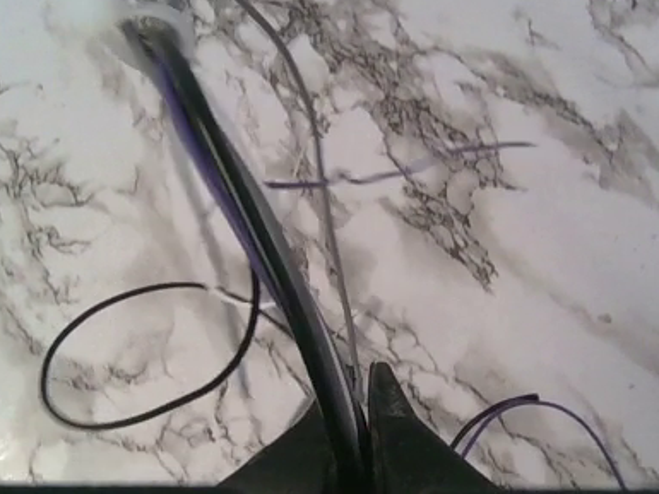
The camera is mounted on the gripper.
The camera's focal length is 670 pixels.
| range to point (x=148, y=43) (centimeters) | 39.4 |
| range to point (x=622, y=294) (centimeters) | 31.3 |
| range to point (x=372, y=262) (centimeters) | 33.5 |
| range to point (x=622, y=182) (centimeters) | 33.6 |
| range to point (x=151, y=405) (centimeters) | 32.1 |
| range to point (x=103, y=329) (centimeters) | 33.9 |
